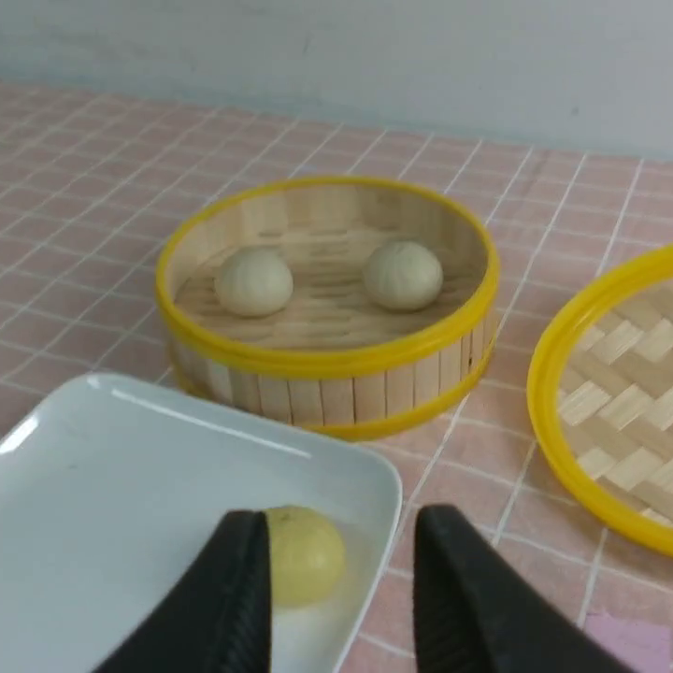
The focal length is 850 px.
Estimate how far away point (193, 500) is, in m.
0.471
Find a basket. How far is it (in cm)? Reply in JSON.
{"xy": [343, 367], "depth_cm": 47.1}
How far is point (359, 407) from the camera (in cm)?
49.0
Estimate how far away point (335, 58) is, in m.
0.859
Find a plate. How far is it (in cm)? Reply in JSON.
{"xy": [14, 585], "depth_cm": 43.7}
